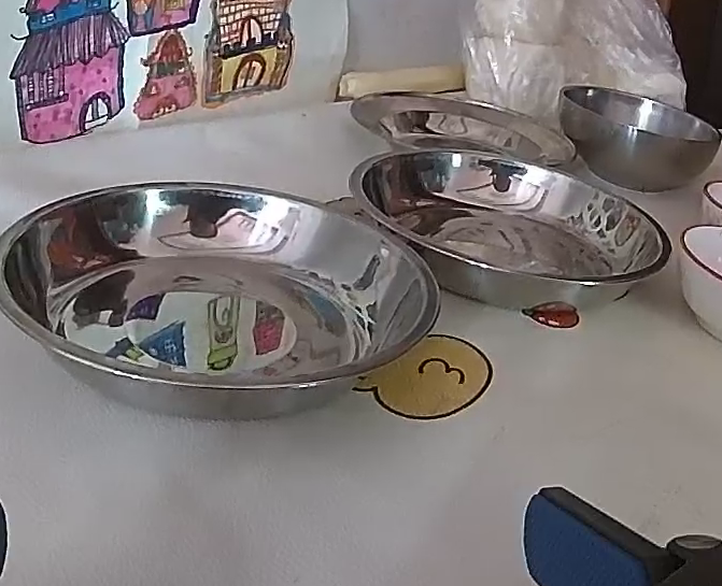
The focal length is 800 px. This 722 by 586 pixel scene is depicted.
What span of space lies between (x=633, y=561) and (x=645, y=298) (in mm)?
322

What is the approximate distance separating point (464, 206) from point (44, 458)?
27.2 centimetres

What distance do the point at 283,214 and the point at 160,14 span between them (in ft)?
0.70

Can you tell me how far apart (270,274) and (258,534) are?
5.63 inches

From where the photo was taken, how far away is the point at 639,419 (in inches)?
11.82

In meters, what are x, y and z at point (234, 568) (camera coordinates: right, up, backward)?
(-0.033, -0.074, -0.207)

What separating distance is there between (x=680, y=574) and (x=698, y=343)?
30.3 centimetres

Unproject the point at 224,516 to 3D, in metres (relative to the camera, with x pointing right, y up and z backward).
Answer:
(-0.038, -0.064, -0.223)

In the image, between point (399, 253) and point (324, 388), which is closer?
point (324, 388)

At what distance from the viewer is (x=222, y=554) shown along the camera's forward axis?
210mm

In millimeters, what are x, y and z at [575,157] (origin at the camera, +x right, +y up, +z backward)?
(160, 100, -580)

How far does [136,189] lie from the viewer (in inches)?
13.10

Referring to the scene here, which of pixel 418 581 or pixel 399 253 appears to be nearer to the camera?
pixel 418 581

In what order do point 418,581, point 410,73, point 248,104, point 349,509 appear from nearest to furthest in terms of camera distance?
point 418,581 < point 349,509 < point 248,104 < point 410,73

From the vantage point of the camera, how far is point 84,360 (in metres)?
0.23

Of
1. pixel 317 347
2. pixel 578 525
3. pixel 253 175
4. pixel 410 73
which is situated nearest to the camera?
pixel 578 525

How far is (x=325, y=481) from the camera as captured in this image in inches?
9.61

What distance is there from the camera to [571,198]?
1.435ft

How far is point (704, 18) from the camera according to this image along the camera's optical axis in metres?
0.93

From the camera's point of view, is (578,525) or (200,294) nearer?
(578,525)

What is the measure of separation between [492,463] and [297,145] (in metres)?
0.30

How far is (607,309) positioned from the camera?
0.38 meters

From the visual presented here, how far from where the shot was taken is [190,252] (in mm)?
339
